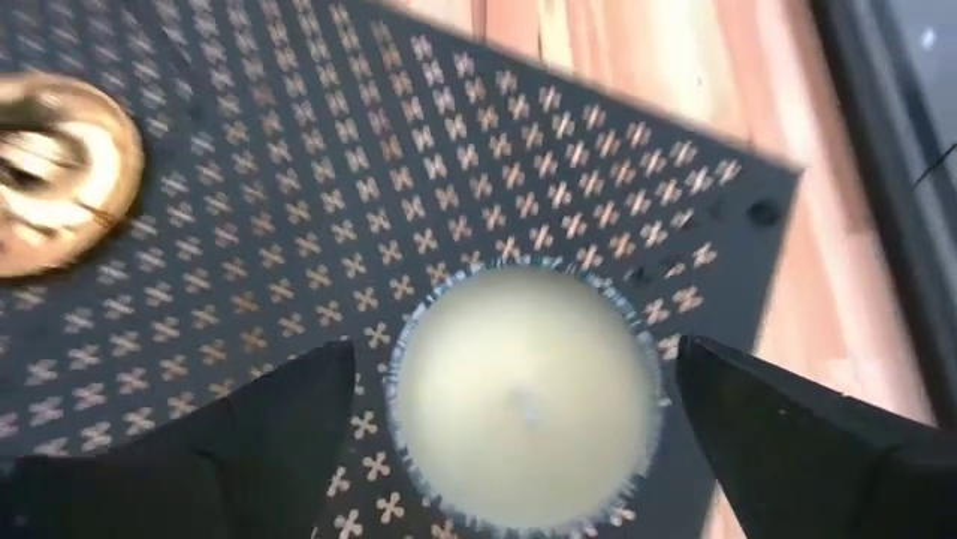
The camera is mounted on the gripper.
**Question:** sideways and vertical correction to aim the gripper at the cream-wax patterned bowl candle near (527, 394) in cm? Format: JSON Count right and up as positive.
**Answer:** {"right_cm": 0.1, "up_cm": -0.4}

